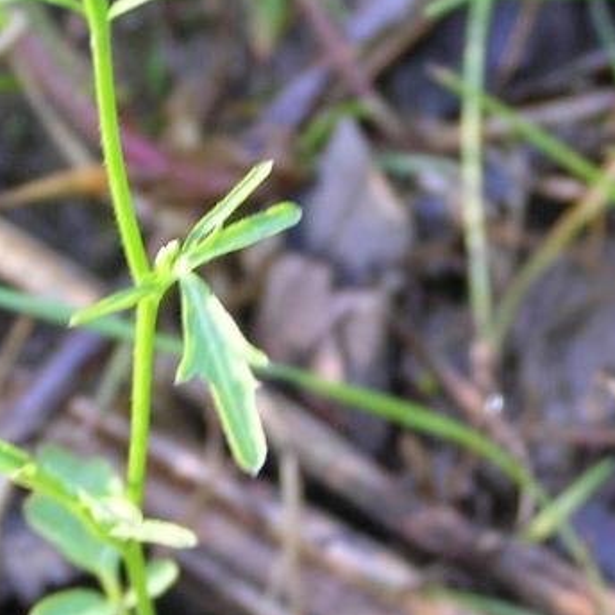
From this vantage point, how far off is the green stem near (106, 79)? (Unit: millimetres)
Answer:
approximately 245 millimetres
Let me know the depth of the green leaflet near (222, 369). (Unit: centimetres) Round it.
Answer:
approximately 24 centimetres
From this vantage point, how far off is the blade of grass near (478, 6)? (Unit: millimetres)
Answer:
approximately 375 millimetres
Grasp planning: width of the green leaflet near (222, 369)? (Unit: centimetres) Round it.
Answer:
approximately 1 centimetre
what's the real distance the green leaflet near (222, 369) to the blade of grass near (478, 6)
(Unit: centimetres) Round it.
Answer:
approximately 15 centimetres
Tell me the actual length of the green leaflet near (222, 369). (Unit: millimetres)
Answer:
approximately 20 millimetres
